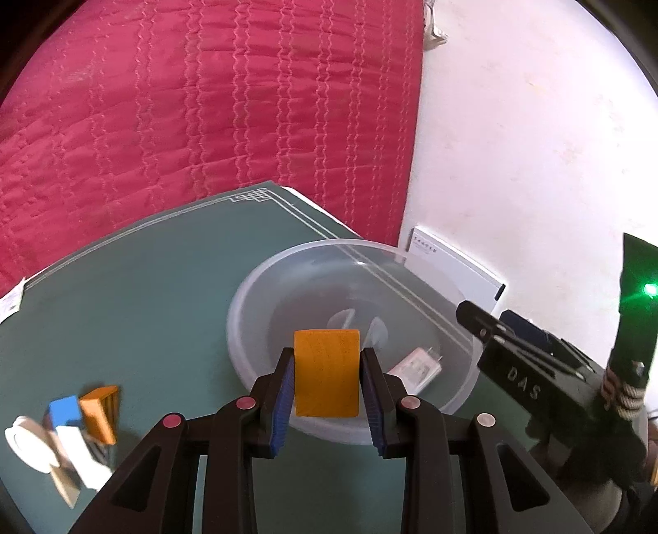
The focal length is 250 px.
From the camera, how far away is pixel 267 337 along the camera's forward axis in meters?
0.22

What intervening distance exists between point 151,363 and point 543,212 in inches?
33.26

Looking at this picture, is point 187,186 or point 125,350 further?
point 187,186

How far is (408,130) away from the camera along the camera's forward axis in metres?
0.67

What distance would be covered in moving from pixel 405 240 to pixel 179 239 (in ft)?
2.73

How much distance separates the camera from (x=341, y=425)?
138 mm

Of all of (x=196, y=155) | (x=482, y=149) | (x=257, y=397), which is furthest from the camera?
(x=482, y=149)

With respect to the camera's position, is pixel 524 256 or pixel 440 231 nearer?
pixel 524 256

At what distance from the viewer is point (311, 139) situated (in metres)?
0.53

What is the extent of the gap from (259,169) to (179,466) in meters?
0.57

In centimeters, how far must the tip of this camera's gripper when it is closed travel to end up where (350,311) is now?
12.2

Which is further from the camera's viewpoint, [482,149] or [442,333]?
[482,149]

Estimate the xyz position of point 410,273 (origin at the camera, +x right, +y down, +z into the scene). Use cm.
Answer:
(9.3, -1.7, 28.6)

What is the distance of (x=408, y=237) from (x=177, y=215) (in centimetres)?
81.1

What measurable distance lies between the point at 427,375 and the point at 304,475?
12.0 centimetres

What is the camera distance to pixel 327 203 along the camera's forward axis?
2.172 ft

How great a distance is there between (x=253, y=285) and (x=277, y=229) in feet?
0.56

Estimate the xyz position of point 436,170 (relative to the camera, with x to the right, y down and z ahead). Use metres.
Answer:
(0.352, -0.394, 0.730)

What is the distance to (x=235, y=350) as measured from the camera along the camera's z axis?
17.5 cm

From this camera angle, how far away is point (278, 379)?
0.290 feet

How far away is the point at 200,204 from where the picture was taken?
1.438 ft

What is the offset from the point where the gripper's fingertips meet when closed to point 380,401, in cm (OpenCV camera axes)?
(1.7, 0.2, -5.4)

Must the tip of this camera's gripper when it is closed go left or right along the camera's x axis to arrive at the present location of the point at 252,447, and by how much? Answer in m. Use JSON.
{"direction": "left", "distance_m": 0.023}

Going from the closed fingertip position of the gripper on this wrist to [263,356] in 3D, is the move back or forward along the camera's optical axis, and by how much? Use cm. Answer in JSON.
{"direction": "forward", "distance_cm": 6.5}

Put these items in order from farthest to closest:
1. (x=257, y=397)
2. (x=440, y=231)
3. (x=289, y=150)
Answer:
1. (x=440, y=231)
2. (x=289, y=150)
3. (x=257, y=397)

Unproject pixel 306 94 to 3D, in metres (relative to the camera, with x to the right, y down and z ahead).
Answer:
(-0.055, -0.442, 0.453)

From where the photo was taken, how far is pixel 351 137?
0.58 meters
